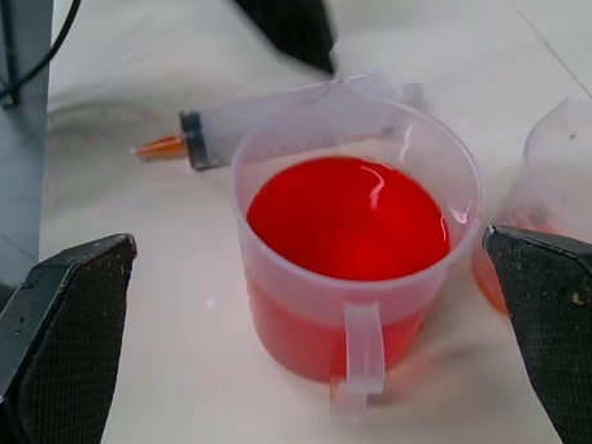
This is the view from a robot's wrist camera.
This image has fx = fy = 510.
Which object has the greater depth, the syringe at (281, 118) or point (413, 369)? Format: JSON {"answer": "point (413, 369)"}
How far away does point (457, 225) sit from the point where this was shot? [centimetres] Roughly is fine. Format: JSON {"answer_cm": 21}
need distance point (435, 195) to the syringe at (281, 118)
[centimetres] Roughly is fine. Format: JSON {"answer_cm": 7}
What's the distance to point (118, 214) from the camera position? [centimetres] Roughly is fine. Format: JSON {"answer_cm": 30}
